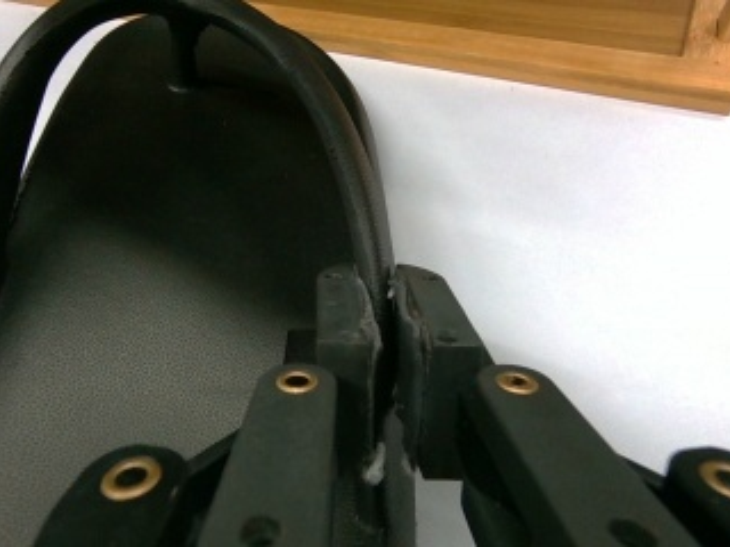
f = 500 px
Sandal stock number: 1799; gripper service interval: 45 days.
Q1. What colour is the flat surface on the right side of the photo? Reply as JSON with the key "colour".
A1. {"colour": "white"}

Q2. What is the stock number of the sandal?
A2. It's 1799.

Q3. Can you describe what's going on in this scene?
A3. A dark gripper is closed around the edge of a black flip-flop style sandal, which fills the left side of the view. The sandal rests on a white surface, and a light wooden frame runs along the top.

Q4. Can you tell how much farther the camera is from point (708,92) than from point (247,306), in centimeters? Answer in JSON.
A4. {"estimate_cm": 6.3}

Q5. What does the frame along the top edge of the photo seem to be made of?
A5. It seems to be made of wood.

